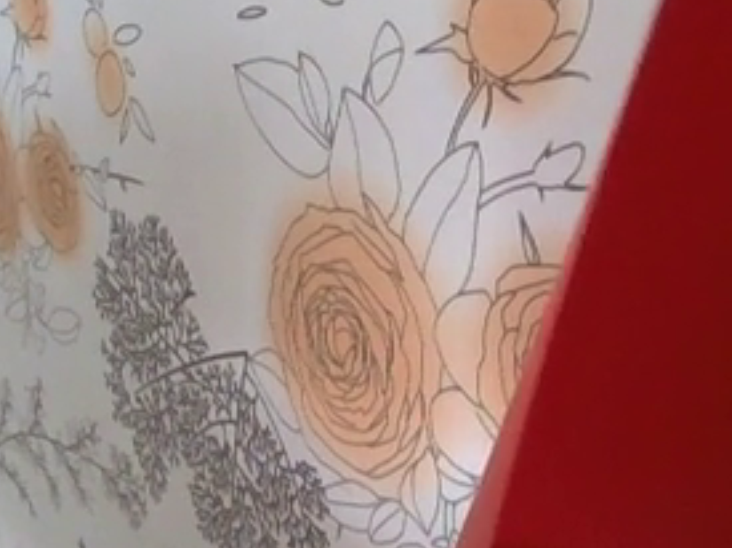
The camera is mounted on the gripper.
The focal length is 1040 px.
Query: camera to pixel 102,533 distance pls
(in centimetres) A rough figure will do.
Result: 24 cm.
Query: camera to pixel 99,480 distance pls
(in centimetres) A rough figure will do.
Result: 24 cm.
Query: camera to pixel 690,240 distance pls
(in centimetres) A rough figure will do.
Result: 9 cm.
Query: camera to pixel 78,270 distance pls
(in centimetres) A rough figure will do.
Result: 22 cm.
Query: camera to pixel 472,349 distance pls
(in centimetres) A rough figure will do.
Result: 13 cm.
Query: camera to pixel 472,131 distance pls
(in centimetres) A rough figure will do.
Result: 12 cm.
